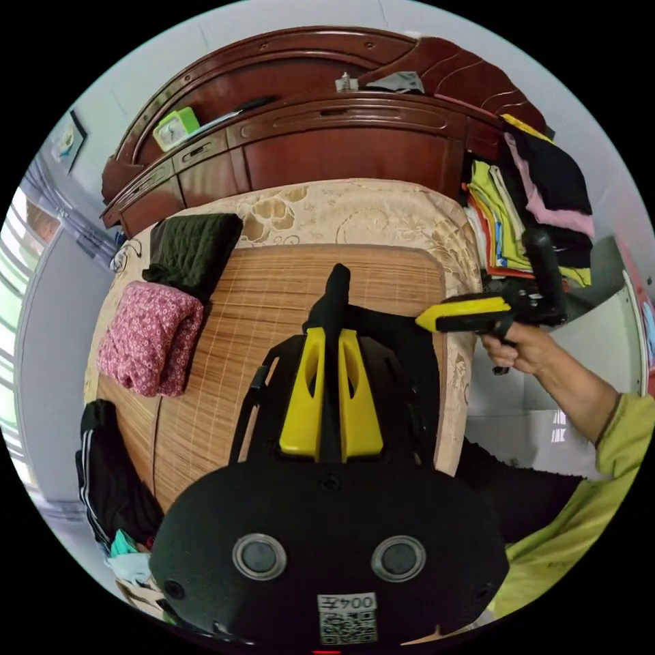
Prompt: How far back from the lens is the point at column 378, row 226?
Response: Somewhere near 55.5cm.

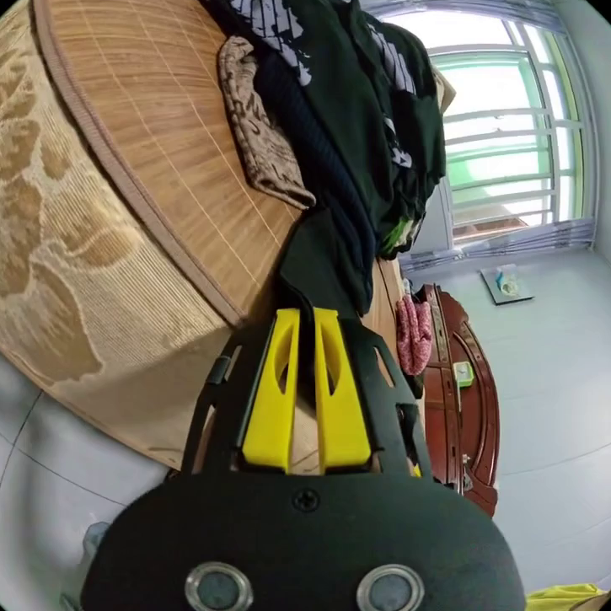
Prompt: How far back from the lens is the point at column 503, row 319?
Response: Somewhere near 227.3cm.

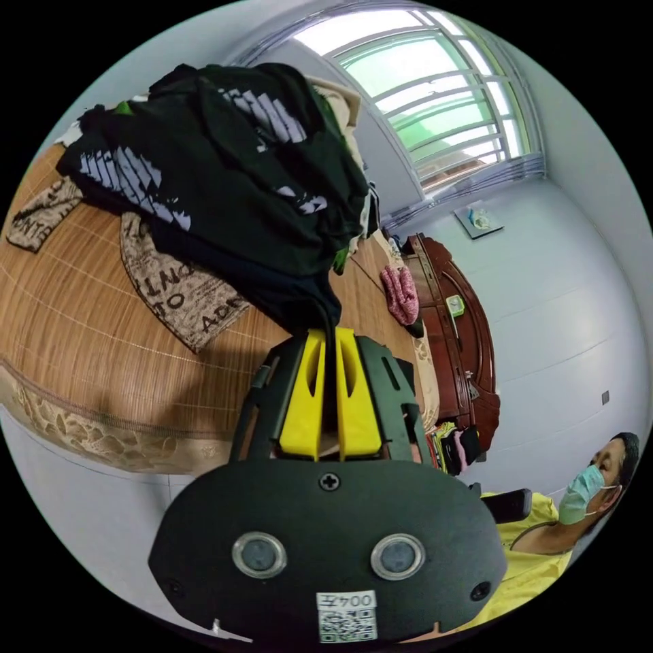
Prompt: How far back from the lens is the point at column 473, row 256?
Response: Somewhere near 210.0cm.

